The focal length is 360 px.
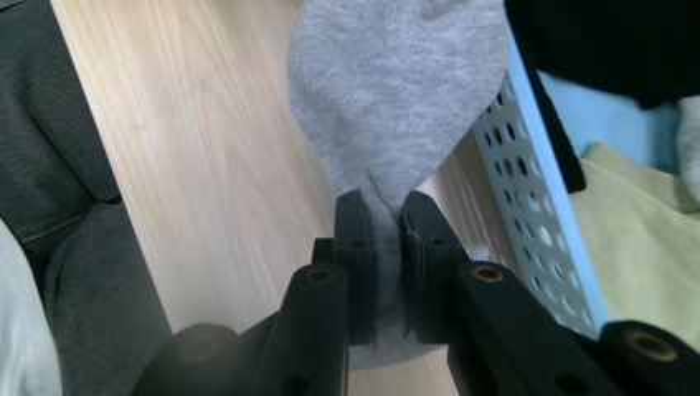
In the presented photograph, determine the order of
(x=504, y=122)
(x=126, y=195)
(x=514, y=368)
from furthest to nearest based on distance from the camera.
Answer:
(x=126, y=195)
(x=504, y=122)
(x=514, y=368)

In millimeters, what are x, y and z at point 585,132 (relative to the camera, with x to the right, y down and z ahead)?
(127, -35, 192)

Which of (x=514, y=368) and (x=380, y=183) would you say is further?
(x=380, y=183)

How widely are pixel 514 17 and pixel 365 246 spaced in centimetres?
17.1

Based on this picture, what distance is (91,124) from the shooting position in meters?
0.300

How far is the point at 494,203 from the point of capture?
0.198 meters

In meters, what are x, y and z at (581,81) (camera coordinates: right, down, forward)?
(0.123, -0.061, 0.188)

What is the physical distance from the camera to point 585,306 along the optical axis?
123 mm

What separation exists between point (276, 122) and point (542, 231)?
0.144m

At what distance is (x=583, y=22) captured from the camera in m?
0.184

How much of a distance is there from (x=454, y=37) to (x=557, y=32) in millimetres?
128

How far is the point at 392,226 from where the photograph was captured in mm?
97

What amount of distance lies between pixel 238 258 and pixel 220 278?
1.6cm

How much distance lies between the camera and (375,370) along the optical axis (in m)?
0.204

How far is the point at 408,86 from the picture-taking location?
9.8cm

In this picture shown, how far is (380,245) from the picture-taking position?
0.095 metres

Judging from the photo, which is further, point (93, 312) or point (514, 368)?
point (93, 312)
